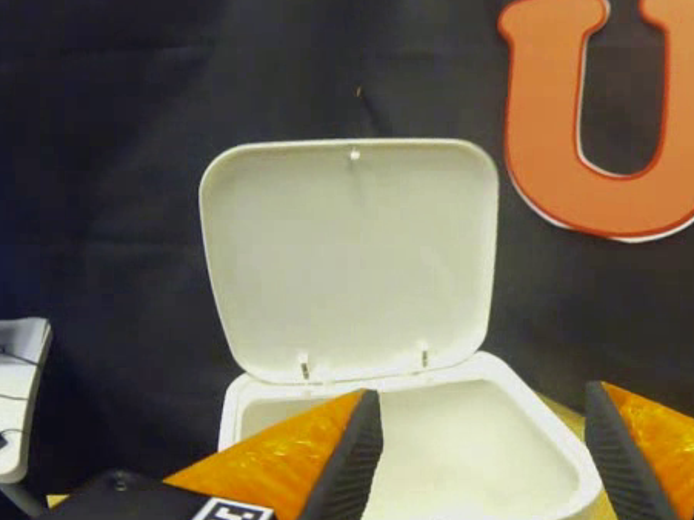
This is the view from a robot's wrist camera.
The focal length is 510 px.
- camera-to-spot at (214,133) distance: 0.778 m.
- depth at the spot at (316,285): 0.333 m.
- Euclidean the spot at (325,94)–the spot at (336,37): 0.120 m.
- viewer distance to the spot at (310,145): 0.288 m.
